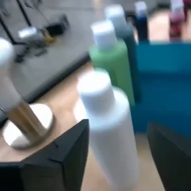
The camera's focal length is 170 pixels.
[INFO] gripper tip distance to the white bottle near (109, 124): 2.7 cm
